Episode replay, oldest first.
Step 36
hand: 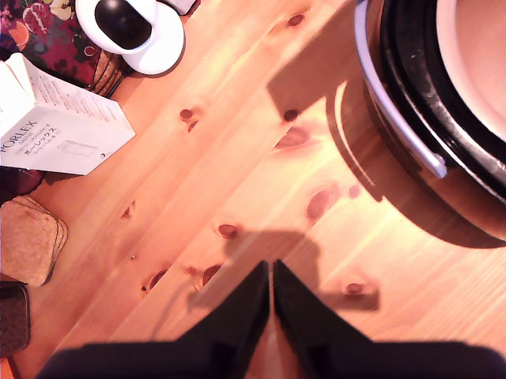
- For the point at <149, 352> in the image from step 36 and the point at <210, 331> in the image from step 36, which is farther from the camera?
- the point at <210, 331> in the image from step 36
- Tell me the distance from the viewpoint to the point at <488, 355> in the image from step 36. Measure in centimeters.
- approx. 5.4 cm
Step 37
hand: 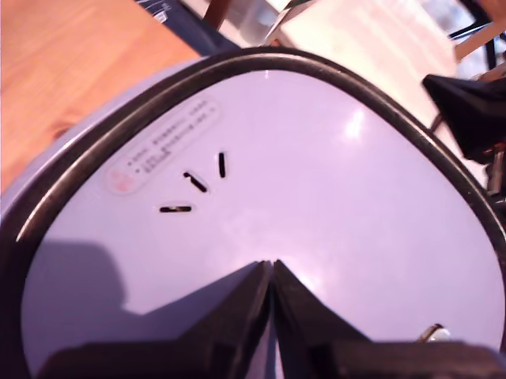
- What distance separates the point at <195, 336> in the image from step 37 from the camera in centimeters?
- approx. 8.1 cm
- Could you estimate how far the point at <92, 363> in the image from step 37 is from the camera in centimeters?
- approx. 5.5 cm
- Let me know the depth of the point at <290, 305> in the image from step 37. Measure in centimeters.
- approx. 9.5 cm
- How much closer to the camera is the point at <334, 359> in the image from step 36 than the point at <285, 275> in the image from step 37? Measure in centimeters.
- 6.2 cm
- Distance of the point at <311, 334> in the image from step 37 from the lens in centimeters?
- approx. 8.1 cm
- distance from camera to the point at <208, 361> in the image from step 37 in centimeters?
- approx. 5.4 cm
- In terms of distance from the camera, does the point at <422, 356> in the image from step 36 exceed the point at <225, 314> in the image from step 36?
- no
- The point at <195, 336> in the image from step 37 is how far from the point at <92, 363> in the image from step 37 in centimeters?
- approx. 2.9 cm
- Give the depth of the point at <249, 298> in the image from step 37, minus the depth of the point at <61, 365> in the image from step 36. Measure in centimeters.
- 4.6 cm
